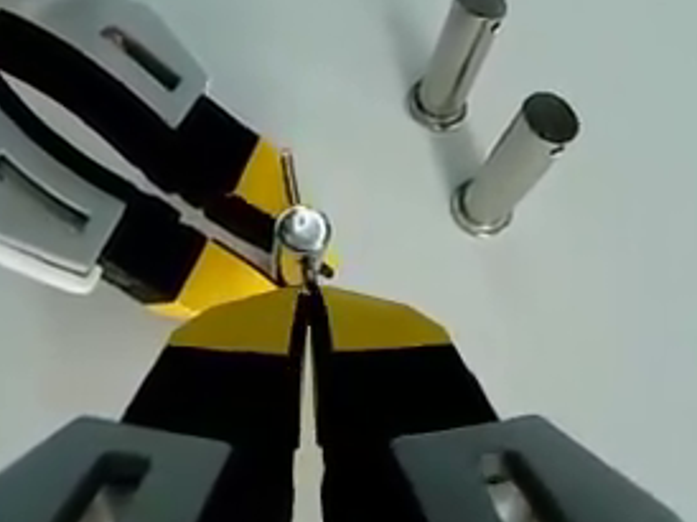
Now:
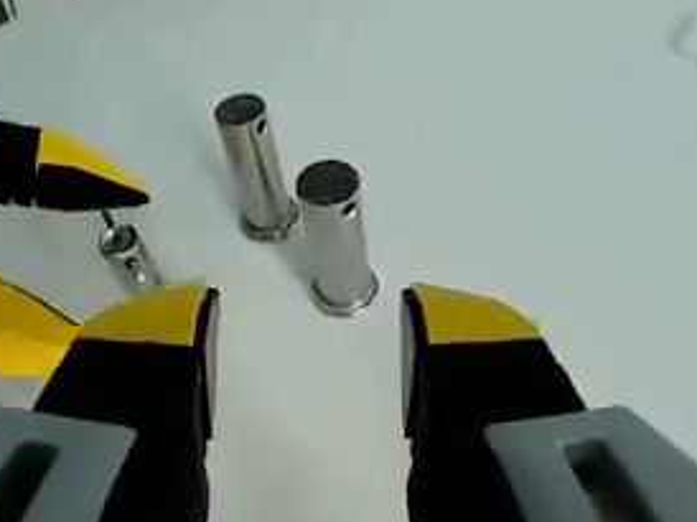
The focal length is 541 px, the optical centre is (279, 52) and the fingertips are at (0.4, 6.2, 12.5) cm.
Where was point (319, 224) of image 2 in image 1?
[517, 148]
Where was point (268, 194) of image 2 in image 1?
[456, 84]
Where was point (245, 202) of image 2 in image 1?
[427, 80]
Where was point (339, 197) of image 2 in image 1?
[557, 137]
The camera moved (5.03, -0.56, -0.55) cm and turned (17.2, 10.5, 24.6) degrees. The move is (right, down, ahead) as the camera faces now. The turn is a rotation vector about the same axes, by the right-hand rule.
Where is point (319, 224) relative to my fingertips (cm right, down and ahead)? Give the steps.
Same point in image 1: (517, 148)
Lens distortion: too large to triangulate
Depth ≈ 16.0 cm
Right of the camera ≈ 1.2 cm
Down from the camera ≈ 5.3 cm
From the fingertips = (right, down, depth) - fingertips = (1.2, 5.3, 16.0) - (0.4, 6.2, 12.5) = (0.8, -0.9, 3.5) cm
Would closing now pinch that exact spot? no
